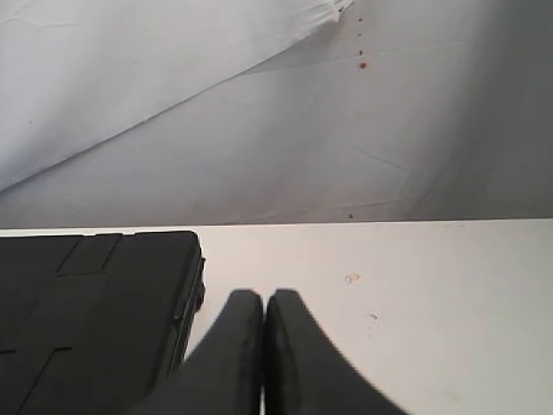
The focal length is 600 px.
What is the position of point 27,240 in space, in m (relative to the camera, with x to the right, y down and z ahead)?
(-0.236, 0.032, 0.560)

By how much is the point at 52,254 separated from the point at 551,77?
75.9 cm

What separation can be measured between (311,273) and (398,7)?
1.535 feet

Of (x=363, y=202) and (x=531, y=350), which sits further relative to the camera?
(x=363, y=202)

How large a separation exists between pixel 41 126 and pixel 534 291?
0.738 metres

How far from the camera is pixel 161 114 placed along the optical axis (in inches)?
36.91

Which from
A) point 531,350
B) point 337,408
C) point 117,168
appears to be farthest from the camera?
point 117,168

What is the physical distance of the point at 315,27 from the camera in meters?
0.873

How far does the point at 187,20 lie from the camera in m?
0.871

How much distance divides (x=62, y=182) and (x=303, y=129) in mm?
409

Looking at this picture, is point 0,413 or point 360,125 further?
point 360,125

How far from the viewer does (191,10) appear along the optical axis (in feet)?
2.836

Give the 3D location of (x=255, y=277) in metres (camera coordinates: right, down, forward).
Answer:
(-0.022, 0.071, 0.606)

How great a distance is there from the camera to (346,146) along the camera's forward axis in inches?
37.91

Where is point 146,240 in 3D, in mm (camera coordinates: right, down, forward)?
(-121, 31, 551)

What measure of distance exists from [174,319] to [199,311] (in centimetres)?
10.4

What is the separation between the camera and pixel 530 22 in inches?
34.74

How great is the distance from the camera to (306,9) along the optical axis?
86.2 cm

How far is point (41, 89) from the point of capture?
907 mm

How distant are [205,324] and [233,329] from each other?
44.5cm

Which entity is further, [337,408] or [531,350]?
[531,350]

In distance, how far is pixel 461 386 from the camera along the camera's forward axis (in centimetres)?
45.5

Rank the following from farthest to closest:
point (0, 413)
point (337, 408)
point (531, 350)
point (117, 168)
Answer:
1. point (117, 168)
2. point (531, 350)
3. point (0, 413)
4. point (337, 408)
